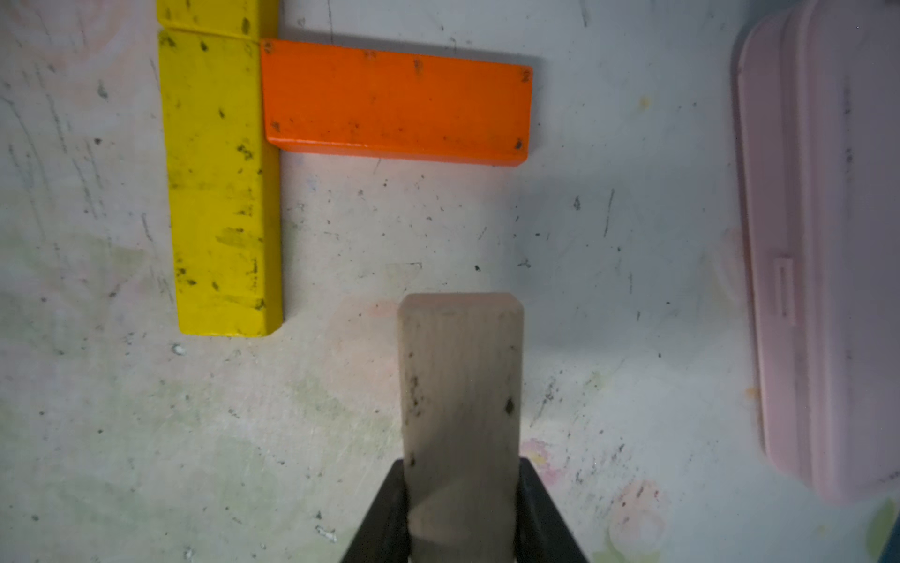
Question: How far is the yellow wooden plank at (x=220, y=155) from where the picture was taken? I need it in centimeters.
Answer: 10.4 centimeters.

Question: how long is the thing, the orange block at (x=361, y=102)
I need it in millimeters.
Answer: 89 millimeters.

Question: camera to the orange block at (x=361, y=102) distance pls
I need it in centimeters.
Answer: 10.6 centimeters.

